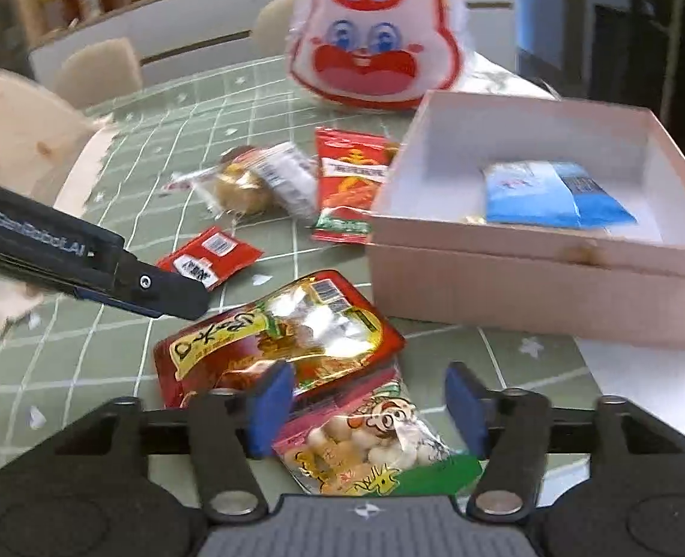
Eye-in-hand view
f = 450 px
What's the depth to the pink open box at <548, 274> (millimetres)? Roughly 201 millimetres.
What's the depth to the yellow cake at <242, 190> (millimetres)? Roughly 343 millimetres.
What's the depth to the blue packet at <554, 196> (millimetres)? Roughly 250 millimetres.
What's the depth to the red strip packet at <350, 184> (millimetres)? Roughly 333 millimetres.
